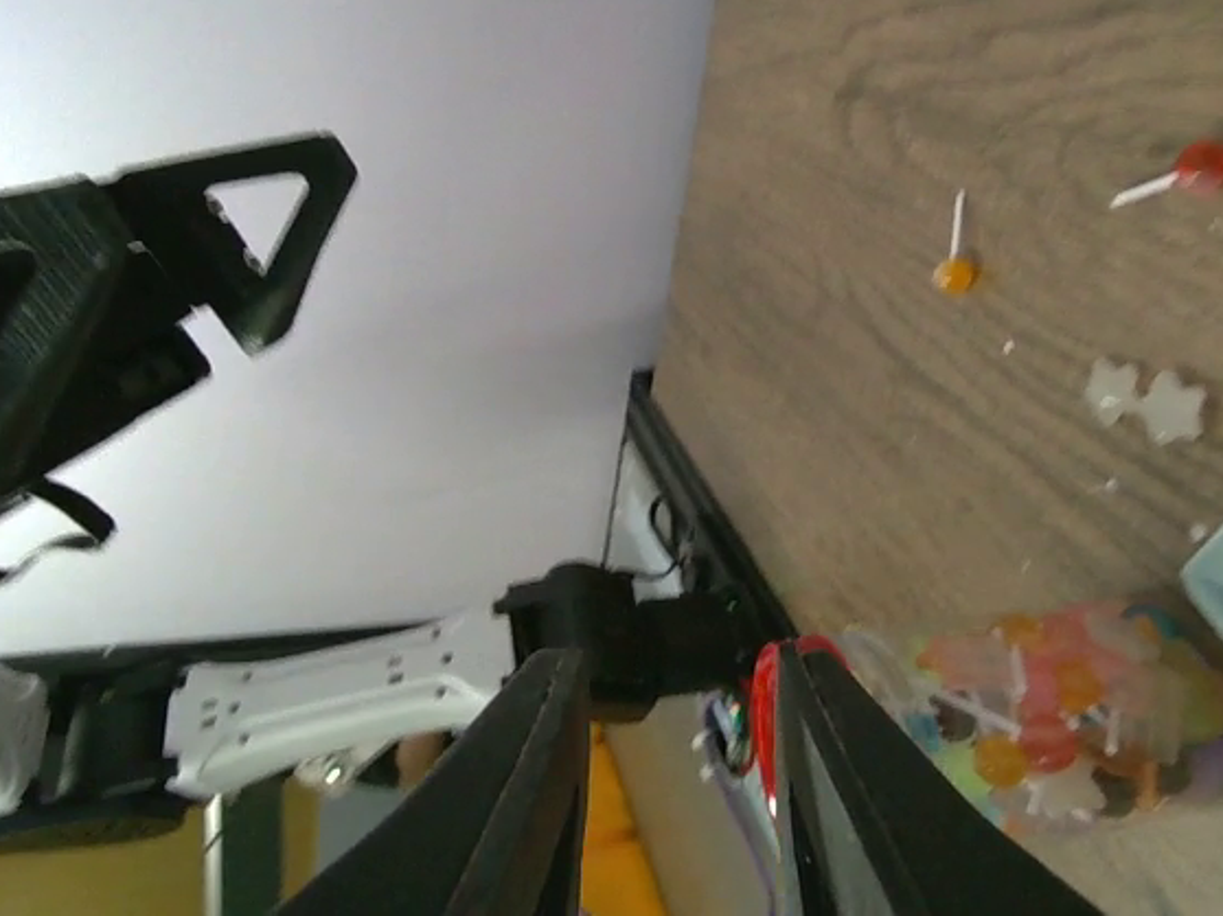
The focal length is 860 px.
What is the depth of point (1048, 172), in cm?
31.0
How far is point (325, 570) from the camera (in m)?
0.792
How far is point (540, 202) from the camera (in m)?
0.695
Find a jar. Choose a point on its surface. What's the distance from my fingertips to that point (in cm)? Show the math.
Where the fingertips would meet: pixel (680, 698), depth ≈ 9.5 cm
Jar: pixel (1077, 717), depth ≈ 22.4 cm
Ahead = object depth − fingertip depth = 22.4 − 9.5 = 12.9 cm
Right of the fingertips ≈ 10.7 cm
Down from the fingertips ≈ 5.2 cm
Distance = √(ahead² + right² + down²) = √(12.9² + 10.7² + 5.2²) = 17.5 cm
